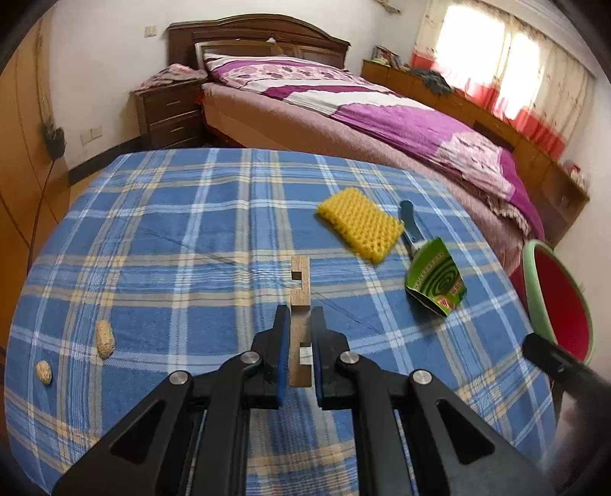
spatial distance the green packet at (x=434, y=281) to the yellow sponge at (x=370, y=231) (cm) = 7.6
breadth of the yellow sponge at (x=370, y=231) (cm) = 8.0
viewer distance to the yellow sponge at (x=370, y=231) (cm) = 21.3
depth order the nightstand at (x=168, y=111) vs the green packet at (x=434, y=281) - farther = nightstand
